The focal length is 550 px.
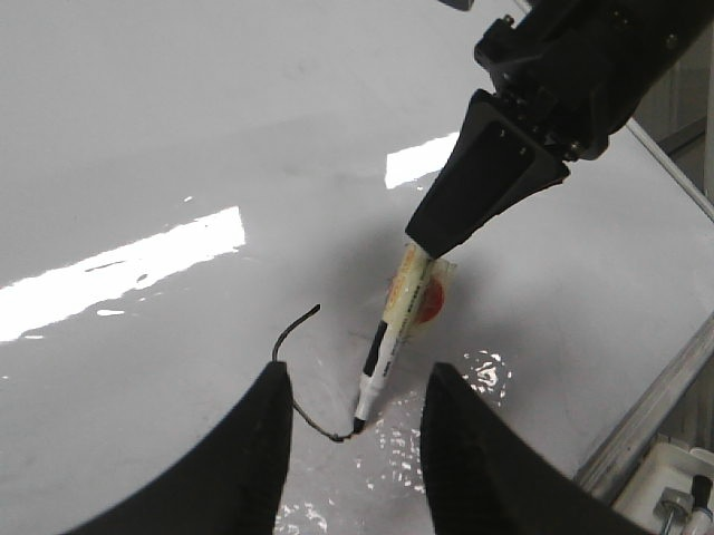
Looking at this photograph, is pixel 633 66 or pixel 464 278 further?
pixel 464 278

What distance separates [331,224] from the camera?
1.107ft

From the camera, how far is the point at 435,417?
9.3 cm

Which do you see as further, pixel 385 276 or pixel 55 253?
pixel 385 276

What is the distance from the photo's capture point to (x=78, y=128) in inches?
11.55

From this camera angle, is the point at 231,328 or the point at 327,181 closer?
the point at 231,328

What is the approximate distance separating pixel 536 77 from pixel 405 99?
25.3 cm

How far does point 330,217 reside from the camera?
0.340 metres

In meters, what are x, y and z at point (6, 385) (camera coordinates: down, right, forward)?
(0.055, -0.139, 0.220)

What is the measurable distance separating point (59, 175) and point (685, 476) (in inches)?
22.83

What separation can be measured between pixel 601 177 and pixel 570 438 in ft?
0.891

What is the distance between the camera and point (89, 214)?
271 mm

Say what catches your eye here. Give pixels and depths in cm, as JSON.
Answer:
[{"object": "board", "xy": [169, 134], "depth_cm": 31.8}, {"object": "marker", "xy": [379, 357], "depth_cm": 27.4}]

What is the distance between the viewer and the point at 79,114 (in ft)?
0.979

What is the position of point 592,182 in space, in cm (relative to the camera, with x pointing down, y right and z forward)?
(-5.7, 21.4, 50.4)

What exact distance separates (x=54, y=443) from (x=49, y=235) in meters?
0.095

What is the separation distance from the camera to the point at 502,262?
0.393m

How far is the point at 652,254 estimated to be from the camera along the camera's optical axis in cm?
48.5
